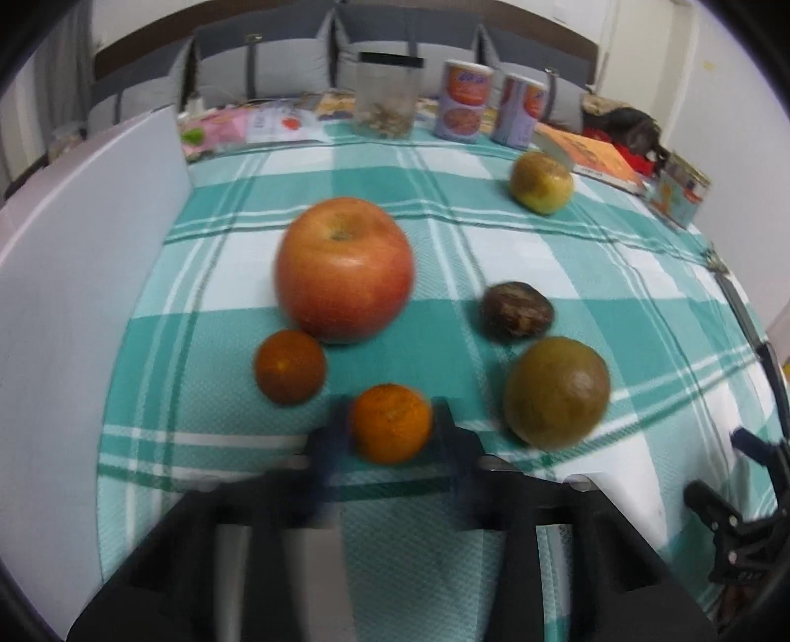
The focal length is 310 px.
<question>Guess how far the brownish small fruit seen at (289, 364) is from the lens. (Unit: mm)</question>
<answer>111</answer>
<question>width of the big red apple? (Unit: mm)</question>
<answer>60</answer>
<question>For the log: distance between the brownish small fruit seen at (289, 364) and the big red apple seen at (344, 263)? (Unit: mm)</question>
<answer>43</answer>
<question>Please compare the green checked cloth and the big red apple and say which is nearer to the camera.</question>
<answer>big red apple</answer>
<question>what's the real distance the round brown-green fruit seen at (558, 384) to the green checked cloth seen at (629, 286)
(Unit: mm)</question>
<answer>185</answer>
